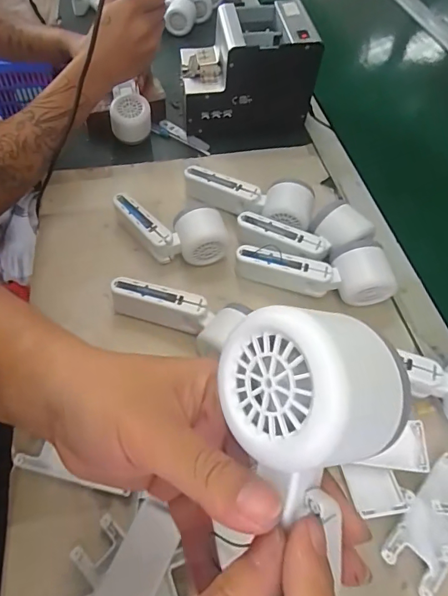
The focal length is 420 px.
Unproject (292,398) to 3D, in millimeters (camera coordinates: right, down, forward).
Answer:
(23, 33, 160)

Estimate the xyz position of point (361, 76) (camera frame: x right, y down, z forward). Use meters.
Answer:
(0.550, -0.907, 1.658)

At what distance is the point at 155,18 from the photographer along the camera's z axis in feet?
1.515

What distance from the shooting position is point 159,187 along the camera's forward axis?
555mm

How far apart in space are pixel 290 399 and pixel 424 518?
12.06 inches

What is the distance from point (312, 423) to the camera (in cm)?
15.5

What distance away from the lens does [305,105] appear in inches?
23.48

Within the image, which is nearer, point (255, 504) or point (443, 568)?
point (255, 504)

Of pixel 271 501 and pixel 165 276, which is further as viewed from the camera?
pixel 165 276

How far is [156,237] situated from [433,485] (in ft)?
1.113

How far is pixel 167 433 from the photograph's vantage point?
193mm

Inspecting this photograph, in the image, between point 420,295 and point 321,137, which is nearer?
point 420,295

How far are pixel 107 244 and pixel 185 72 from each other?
290 millimetres

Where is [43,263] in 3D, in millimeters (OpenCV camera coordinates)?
(-224, -46, 495)

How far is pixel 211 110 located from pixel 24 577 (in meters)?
0.561

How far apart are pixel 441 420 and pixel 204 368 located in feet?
0.995

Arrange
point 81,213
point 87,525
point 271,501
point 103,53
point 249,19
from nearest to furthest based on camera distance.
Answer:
point 271,501, point 87,525, point 103,53, point 81,213, point 249,19

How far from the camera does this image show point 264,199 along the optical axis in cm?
52.3

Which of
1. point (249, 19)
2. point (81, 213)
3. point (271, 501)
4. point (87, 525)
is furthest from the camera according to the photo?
point (249, 19)

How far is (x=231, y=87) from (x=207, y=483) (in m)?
0.527

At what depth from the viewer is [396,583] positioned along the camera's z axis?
0.378 meters

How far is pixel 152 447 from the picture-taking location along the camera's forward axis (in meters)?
0.189

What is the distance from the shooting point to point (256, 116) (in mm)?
601
